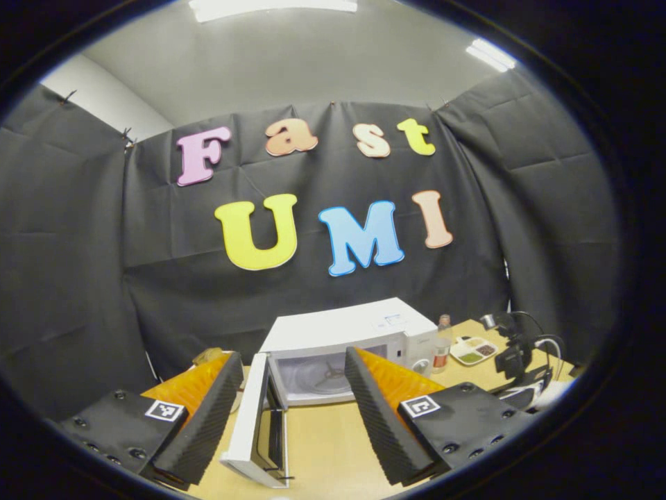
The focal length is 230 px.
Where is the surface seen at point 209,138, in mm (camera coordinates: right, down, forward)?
(-607, -678, 892)

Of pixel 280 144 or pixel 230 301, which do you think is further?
pixel 280 144

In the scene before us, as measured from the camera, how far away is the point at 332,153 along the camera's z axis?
990 millimetres

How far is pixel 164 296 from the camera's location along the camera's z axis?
0.70m

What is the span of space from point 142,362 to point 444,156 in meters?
1.99

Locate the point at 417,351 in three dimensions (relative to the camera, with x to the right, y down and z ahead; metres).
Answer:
(0.216, 0.270, 0.458)

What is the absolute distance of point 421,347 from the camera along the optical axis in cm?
45.8

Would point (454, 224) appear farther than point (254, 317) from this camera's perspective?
Yes

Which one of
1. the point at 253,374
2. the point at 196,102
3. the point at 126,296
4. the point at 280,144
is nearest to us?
the point at 253,374

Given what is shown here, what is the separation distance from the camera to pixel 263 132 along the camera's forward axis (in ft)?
3.15

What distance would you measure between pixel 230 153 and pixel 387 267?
0.96 metres

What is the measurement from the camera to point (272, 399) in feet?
1.48

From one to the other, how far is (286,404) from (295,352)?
231 mm

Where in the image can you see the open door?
[258, 423]

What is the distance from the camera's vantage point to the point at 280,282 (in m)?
0.86

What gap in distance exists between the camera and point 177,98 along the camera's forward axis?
1.48 meters

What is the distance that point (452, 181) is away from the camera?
1098 mm

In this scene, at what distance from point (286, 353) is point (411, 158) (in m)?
1.17
